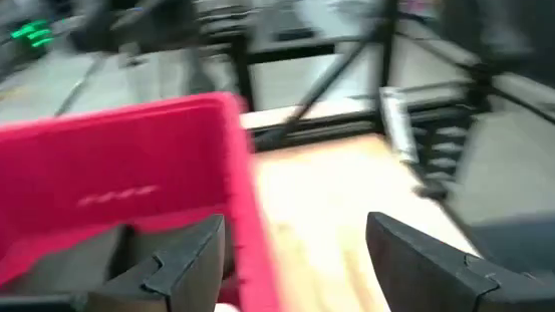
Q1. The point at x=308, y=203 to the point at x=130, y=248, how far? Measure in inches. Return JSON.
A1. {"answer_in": 11.6}

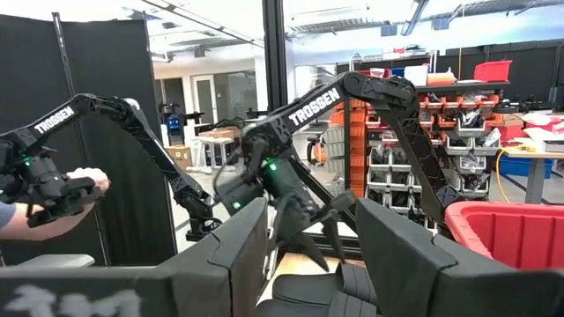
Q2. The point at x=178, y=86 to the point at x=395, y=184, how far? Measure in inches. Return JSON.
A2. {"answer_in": 174.9}

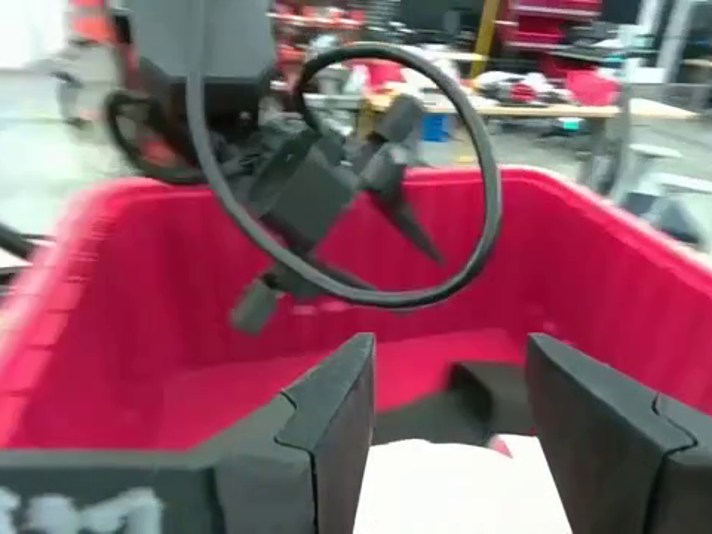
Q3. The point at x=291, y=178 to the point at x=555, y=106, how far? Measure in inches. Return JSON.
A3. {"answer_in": 96.1}

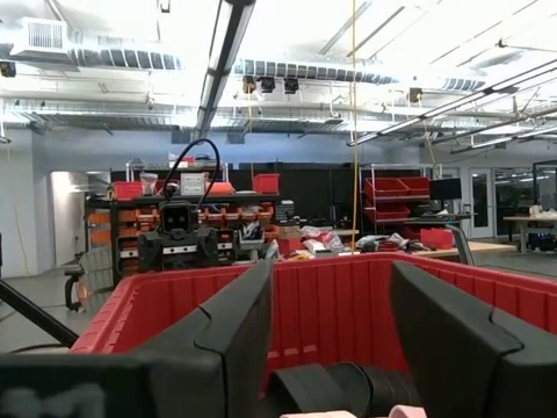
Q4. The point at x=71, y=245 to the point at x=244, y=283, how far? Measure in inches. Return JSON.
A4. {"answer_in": 240.2}

